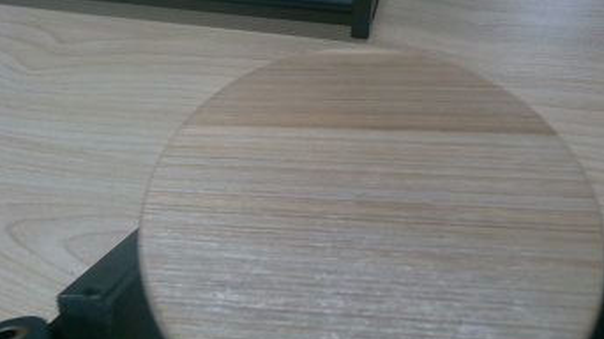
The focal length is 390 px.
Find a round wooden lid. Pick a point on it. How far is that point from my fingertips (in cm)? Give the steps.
Where the fingertips would meet: pixel (345, 228), depth ~ 11.2 cm
Round wooden lid: pixel (371, 239), depth ~ 5.0 cm
Ahead = object depth - fingertip depth = 5.0 - 11.2 = -6.2 cm
Right of the fingertips ~ -0.1 cm
Down from the fingertips ~ -0.2 cm
Straight-line distance = sqrt(ahead**2 + right**2 + down**2) = sqrt((-6.2)**2 + (-0.1)**2 + (-0.2)**2) = 6.2 cm
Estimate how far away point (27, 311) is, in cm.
13.9
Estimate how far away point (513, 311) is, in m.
0.045
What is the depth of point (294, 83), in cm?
6.4
